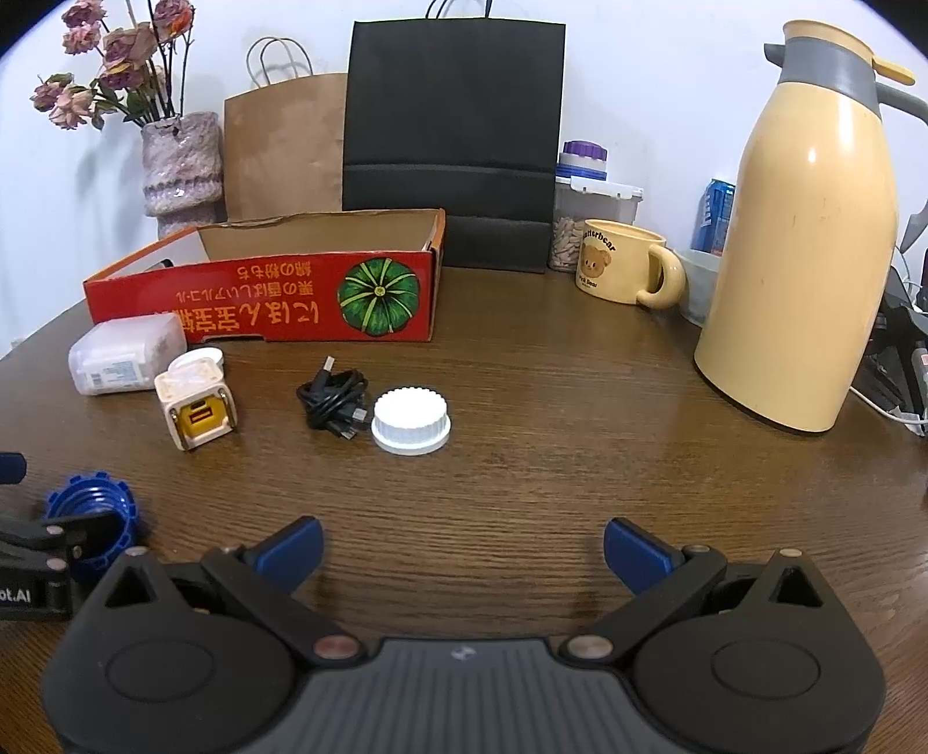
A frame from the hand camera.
If a zoomed-in crop is centered on the white cap at <410, 422> and I want it on the yellow mug instead, which way do I slide the crop, left or right?
A: left
B: right
B
Where would you grab the yellow mug, its left or right side, to pull it in toward the middle of the image?
A: left
B: right
A
If a background remover erased everything farther away than the nearer of the yellow mug and the white cap at <410, 422>, would the yellow mug be erased?
A: yes
B: no
A
Suppose both were swapped for identical balls at the same spots. Which ball would appear tinier, the white cap at <410, 422> or the yellow mug?
A: the white cap
B: the yellow mug
B
